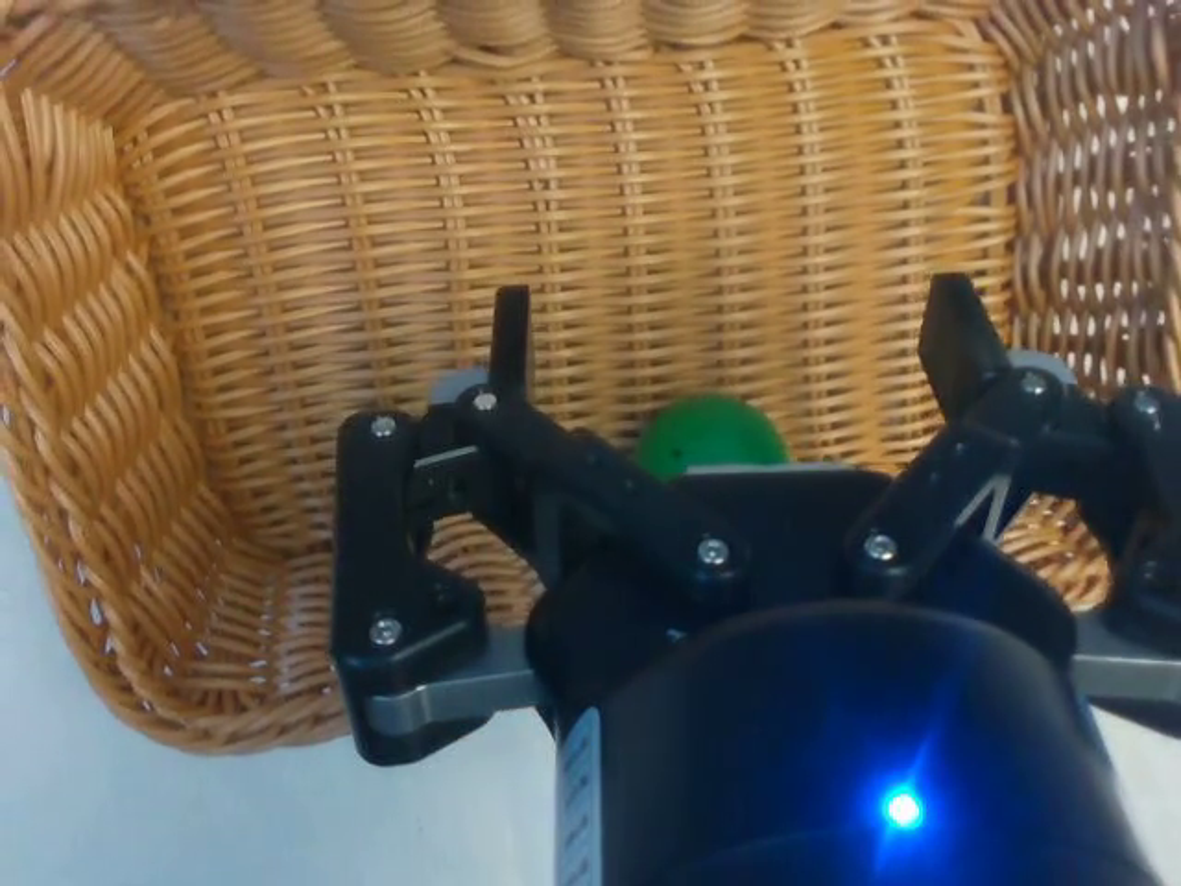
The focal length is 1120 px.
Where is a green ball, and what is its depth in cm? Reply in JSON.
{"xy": [711, 429], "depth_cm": 31.2}
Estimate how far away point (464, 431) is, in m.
0.17
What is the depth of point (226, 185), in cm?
29.6
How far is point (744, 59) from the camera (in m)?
0.31
